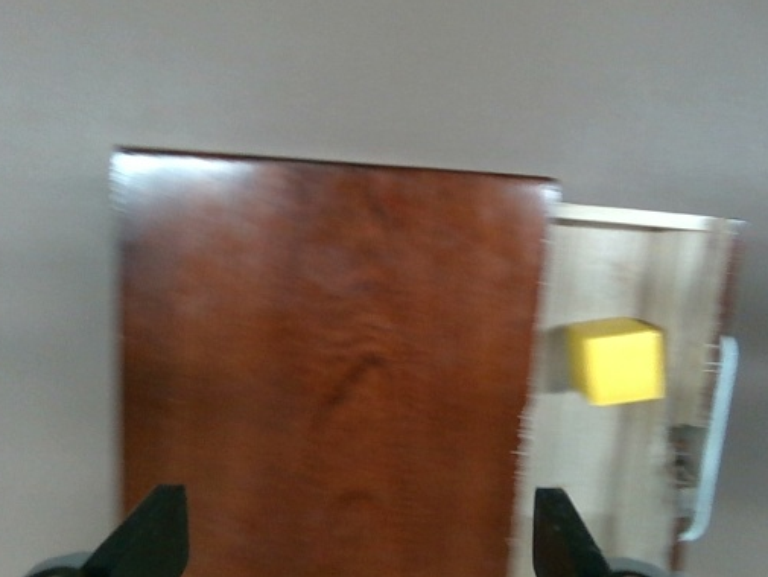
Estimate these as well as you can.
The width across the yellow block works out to 63 millimeters.
